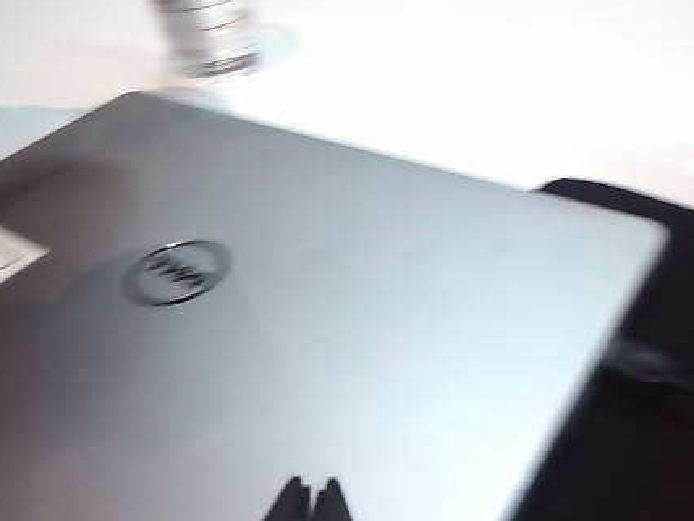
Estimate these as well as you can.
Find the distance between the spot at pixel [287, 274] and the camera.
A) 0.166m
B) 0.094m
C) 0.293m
C
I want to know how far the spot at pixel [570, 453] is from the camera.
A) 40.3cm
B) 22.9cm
B
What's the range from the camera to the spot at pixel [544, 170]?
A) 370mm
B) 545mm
A
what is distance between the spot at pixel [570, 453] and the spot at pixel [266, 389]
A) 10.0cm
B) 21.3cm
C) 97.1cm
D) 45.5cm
A
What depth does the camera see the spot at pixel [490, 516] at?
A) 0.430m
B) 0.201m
B
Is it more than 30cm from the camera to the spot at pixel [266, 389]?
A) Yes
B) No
B
